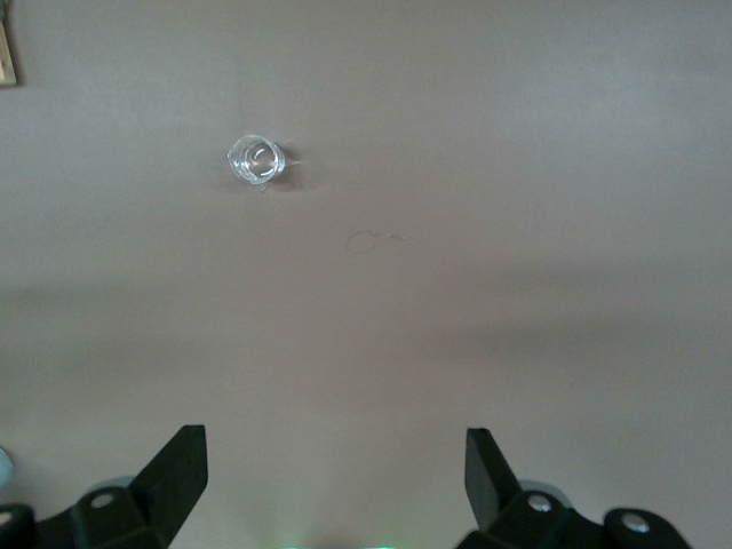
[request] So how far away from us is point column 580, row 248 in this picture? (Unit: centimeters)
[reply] 53.7cm.
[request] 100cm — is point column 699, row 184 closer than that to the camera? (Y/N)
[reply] Y.
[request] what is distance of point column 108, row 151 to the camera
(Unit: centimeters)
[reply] 50.0cm.
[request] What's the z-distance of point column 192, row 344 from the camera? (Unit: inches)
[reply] 21.9in.
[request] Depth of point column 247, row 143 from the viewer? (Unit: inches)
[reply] 19.7in.
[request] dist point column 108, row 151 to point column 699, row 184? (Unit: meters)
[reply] 0.691m.
